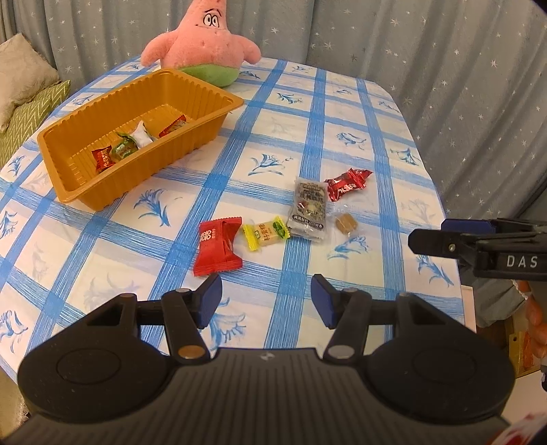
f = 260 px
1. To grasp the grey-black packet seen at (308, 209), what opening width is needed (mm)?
Just about 38mm.
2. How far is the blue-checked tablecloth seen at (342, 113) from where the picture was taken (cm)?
It's roughly 47.9cm from the lens.
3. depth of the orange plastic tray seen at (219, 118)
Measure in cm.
Somewhere near 33.5cm.
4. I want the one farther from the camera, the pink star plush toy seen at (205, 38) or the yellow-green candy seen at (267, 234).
I think the pink star plush toy.
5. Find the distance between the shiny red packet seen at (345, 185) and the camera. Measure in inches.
Estimated at 12.9in.
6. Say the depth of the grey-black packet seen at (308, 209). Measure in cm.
It's about 28.2cm away.
